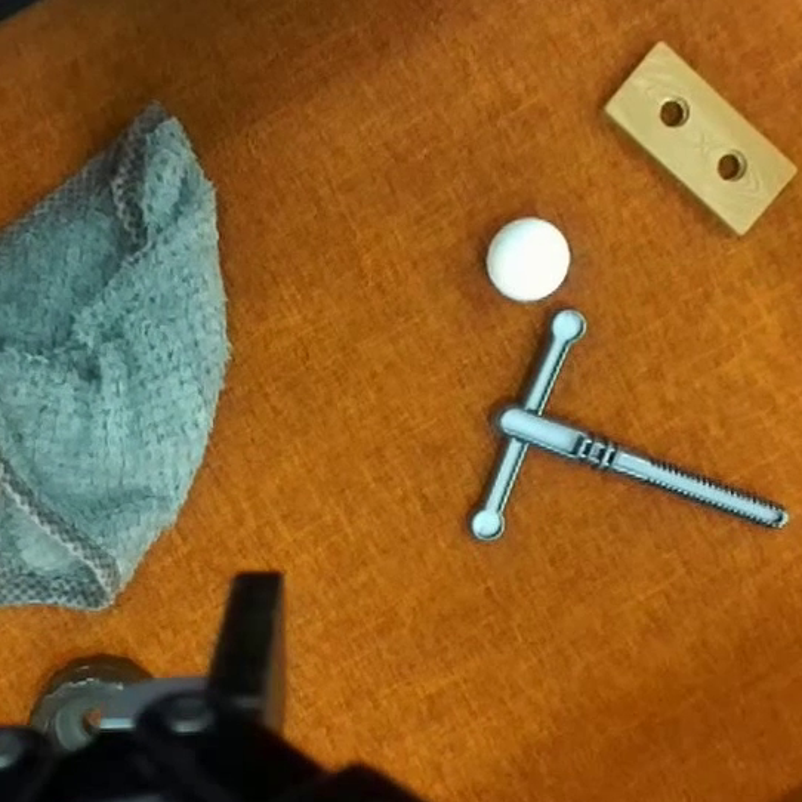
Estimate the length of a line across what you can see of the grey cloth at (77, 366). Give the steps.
Actual size ≈ 20.5 cm
Opposite edges: (63, 607), (89, 161)
Size in the image = √((89 − 63)² + (607 − 161)²) = 447 px
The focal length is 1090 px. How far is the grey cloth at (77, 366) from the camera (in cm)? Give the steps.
Distance from the camera = focal length × actual size / size in the image = 1090 × 20.5 / 447 = 50.0 cm
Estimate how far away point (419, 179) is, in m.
0.51
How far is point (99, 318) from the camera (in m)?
0.48
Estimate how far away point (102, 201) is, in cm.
49.0
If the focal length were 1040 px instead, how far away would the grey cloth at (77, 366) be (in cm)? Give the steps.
Distance from the camera = focal length × actual size / size in the image = 1040 × 20.5 / 447 = 47.7 cm
